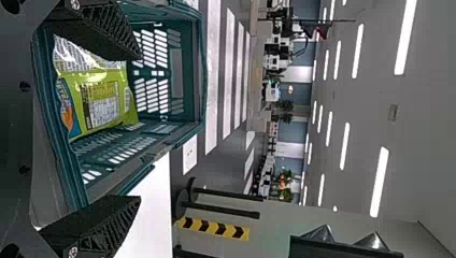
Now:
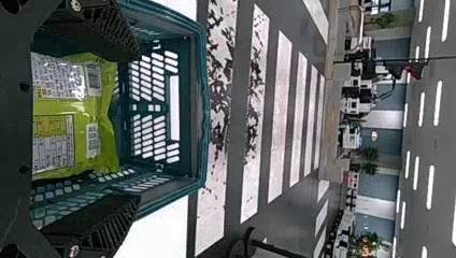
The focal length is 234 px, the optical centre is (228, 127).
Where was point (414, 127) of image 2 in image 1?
[320, 80]
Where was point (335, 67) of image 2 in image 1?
[258, 24]
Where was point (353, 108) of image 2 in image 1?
[274, 64]
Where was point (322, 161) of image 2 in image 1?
[249, 114]
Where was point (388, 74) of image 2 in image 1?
[302, 33]
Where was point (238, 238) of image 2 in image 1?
[182, 187]
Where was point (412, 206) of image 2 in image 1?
[316, 146]
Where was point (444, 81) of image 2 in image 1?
[342, 41]
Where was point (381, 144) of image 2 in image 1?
[295, 96]
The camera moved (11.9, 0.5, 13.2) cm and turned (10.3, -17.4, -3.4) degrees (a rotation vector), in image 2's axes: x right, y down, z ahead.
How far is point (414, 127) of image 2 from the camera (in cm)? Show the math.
Same point in image 1: (320, 80)
Lens distortion: small
With the camera's turn undone = (320, 80) rotated by (-10.3, 17.4, 3.4) degrees = (416, 127)
Shift in x = 416 - 414 = 2 px, too small to triangulate
Depth by eye ≈ 945.7 cm
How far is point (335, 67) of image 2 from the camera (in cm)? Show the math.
Same point in image 1: (258, 24)
Lens distortion: small
With the camera's turn undone = (258, 24) rotated by (-10.3, 17.4, 3.4) degrees = (337, 68)
Shift in x = 337 - 335 = 2 px, too small to triangulate
Depth by eye ≈ 590.0 cm
